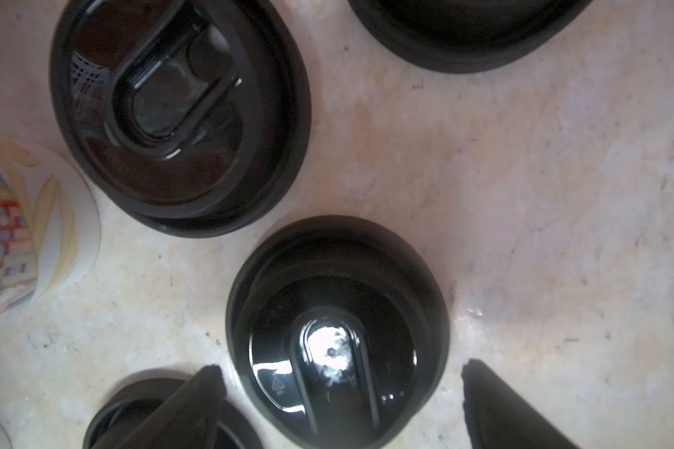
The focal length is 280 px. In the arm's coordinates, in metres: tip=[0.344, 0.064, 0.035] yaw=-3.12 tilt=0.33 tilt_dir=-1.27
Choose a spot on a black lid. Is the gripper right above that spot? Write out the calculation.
Black lid: at (337, 337)
Going straight down, the gripper lands at: (343, 372)
Offset right in the image ≈ -0.003 m
Offset up in the image ≈ 0.013 m
Image right, in the arm's axes = (cos(yaw), sin(yaw)) = (cos(-3.12), sin(-3.12)) = (-1.000, -0.022)
Image up, in the arm's axes = (-sin(yaw), cos(yaw)) = (0.022, -1.000)
Move = offset right · image right + offset up · image up = -0.003 · (-1.000, -0.022) + 0.013 · (0.022, -1.000) = (0.003, -0.013) m
Goal = tip + move = (0.344, 0.064) + (0.003, -0.013) = (0.347, 0.051) m
Distance to move = √(0.003² + (-0.013)²) = 0.013 m
Lined up (within 0.02 m)? 0.013 < 0.02, so yes
